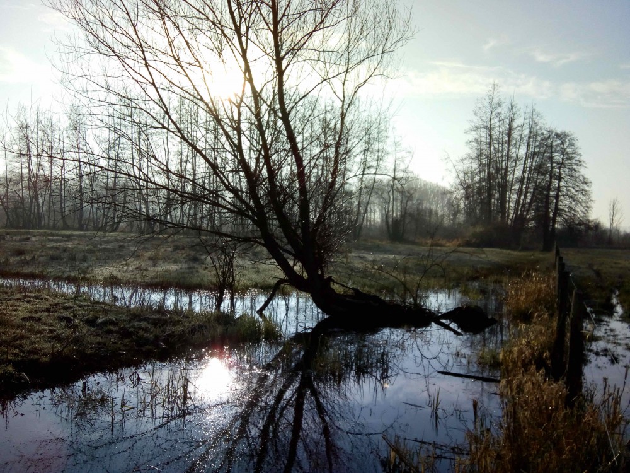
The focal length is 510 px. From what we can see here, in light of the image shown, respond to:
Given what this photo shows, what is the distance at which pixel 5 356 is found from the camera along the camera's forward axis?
258 inches

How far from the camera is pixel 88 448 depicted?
191 inches

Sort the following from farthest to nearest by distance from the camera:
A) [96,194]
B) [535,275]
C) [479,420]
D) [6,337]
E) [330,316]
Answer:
1. [535,275]
2. [330,316]
3. [96,194]
4. [6,337]
5. [479,420]

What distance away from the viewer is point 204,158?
875cm

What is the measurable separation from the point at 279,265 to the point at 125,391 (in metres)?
4.63

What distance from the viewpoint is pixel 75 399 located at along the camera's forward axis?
600cm

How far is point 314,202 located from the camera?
9.95 metres

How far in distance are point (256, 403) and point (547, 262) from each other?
2183 centimetres

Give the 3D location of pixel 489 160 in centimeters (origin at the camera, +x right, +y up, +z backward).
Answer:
(1524, 664, -4450)

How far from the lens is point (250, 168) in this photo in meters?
9.16

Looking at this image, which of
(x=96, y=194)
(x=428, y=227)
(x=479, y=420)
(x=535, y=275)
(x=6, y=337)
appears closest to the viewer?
(x=479, y=420)

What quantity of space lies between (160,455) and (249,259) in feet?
22.5

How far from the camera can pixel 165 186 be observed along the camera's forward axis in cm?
870

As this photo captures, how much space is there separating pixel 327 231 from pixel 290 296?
474 centimetres

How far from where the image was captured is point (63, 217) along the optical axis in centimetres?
717

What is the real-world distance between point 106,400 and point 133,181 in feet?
12.5

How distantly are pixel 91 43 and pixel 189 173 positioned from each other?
102 inches

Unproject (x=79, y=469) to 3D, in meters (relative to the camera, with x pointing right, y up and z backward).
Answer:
(-2.08, -2.06, -4.50)

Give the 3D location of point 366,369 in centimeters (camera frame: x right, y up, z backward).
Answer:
(79, -203, -777)

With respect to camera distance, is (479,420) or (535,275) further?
(535,275)

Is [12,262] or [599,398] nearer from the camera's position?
[599,398]

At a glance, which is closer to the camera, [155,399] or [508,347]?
[155,399]

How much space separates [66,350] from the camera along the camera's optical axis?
707cm
